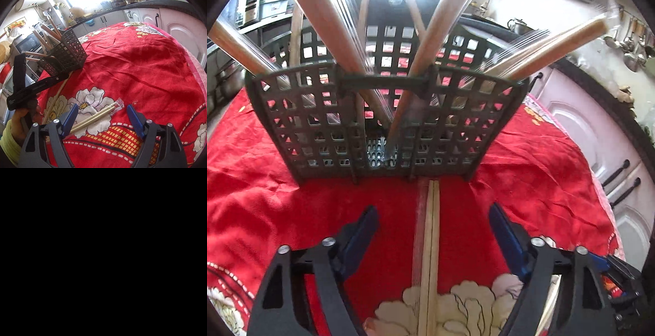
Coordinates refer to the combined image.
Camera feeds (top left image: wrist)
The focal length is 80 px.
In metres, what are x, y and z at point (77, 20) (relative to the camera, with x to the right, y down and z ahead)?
(-0.629, -1.609, 1.403)

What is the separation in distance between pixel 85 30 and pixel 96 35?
1306 mm

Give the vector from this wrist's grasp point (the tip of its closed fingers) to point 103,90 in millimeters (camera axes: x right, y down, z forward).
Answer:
(-1, -26, 23)

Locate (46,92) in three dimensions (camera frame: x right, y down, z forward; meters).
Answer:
(-0.209, 0.029, 0.243)

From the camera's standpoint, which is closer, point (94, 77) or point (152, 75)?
point (152, 75)

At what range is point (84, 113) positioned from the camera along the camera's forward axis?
5.39 inches

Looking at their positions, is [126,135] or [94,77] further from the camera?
[94,77]

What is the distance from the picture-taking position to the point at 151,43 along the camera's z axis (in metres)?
0.157

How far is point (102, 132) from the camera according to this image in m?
0.103

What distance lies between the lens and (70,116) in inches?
3.37

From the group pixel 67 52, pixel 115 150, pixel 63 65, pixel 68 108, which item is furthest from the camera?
pixel 63 65

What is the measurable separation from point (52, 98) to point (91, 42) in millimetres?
300

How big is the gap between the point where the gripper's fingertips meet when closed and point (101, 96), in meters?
0.024

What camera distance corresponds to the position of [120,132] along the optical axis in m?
0.092

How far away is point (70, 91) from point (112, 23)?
158.6cm

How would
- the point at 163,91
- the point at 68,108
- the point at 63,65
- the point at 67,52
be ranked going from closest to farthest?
the point at 163,91, the point at 68,108, the point at 67,52, the point at 63,65

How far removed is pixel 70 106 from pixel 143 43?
239mm

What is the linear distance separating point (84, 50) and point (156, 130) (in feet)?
1.130

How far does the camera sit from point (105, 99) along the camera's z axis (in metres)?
0.139

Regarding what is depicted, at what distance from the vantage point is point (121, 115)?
110mm

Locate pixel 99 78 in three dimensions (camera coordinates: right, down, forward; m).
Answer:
(-0.008, -0.014, 0.172)

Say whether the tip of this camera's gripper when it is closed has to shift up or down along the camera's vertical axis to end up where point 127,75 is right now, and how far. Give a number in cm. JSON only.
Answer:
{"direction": "up", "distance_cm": 5.6}

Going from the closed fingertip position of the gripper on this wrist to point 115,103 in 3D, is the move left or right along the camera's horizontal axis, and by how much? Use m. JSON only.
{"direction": "right", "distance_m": 0.020}

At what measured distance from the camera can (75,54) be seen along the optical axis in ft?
0.670

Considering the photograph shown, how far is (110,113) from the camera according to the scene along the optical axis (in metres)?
0.119

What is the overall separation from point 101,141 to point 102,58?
18.3 cm

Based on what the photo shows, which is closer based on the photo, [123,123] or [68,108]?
[123,123]
